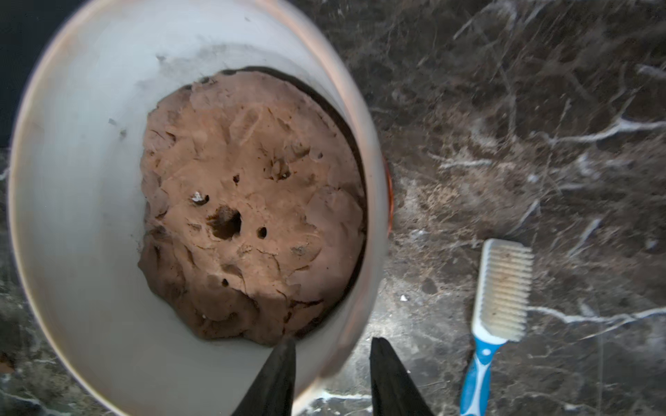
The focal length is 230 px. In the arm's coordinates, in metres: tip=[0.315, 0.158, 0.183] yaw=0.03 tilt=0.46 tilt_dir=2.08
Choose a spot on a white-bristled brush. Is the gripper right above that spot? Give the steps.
White-bristled brush: pixel (507, 259)
Going straight down, the gripper lands at: (332, 342)
Gap right in the picture ≈ 0.133 m
Gap up in the picture ≈ 0.005 m
Picture right, in the arm's axes = (cos(yaw), sin(yaw)) = (cos(0.03), sin(0.03)) = (1.000, 0.030)
Picture up, in the arm's axes = (-sin(yaw), cos(yaw)) = (-0.030, 1.000)
Move = gap right × picture right + gap up × picture up = 0.133 × (1.000, 0.030) + 0.005 × (-0.030, 1.000) = (0.133, 0.009) m
Goal = tip + move = (0.315, 0.158) + (0.133, 0.009) = (0.448, 0.167) m
Distance to move = √(0.133² + 0.009²) = 0.133 m
Lined up (within 0.02 m)? 0.133 ≥ 0.02, so no
